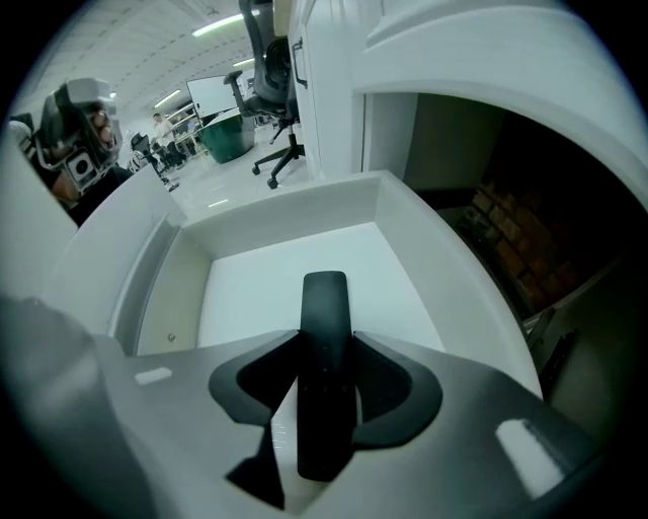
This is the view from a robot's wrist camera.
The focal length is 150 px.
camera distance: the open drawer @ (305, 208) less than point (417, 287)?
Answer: no
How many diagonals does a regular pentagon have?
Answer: A regular pentagon has five diagonals.
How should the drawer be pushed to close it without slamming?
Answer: Slowly, from its front panel
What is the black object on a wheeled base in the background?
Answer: It is an office chair.
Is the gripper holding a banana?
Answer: No, there is no banana in the gripper.
